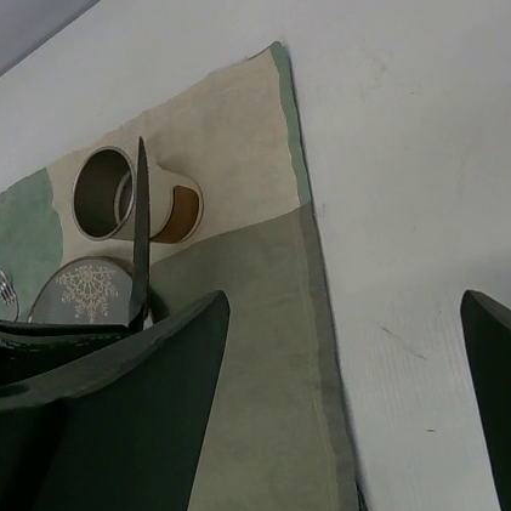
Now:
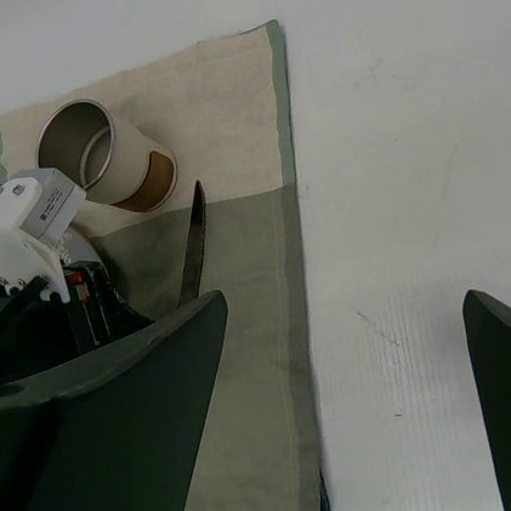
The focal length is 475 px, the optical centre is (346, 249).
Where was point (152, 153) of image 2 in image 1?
[175, 188]
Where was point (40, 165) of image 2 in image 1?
[76, 211]
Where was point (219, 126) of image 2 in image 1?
[236, 154]
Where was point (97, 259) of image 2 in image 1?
[142, 292]
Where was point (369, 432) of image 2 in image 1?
[404, 448]
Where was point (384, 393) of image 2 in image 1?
[415, 409]
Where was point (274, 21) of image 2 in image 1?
[277, 42]
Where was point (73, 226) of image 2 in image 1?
[116, 262]
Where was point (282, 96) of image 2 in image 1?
[291, 117]
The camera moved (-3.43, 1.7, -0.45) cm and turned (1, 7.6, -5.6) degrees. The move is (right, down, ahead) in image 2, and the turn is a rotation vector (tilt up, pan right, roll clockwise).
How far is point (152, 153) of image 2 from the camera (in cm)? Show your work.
Match in image 1: (175, 188)
Lens distortion: small
Corrected for the turn = (175, 188) rotated by (-1, -7.6, 5.6) degrees = (107, 173)
Parallax in x = 107 - 152 = -45 px
Pixels from centre = 107 - 346 = -239 px
Depth = (focal length * move right - pixels from centre * move ahead) / parallax = (475 * (-3.43) - (-239) * (-0.45)) / (-45) = (-1629.25 - 107.55) / (-45) = -1736.8 / (-45) = 38.6 cm
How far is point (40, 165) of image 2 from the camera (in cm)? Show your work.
Match in image 1: (76, 211)
Lens distortion: small
Corrected for the turn = (76, 211) rotated by (-1, -7.6, 5.6) degrees = (-9, 185)
Parallax in x = -9 - 40 = -49 px
Pixels from centre = -9 - 346 = -355 px
Depth = (focal length * move right - pixels from centre * move ahead) / parallax = (475 * (-3.43) - (-355) * (-0.45)) / (-49) = (-1629.25 - 159.75) / (-49) = -1789 / (-49) = 36.5 cm
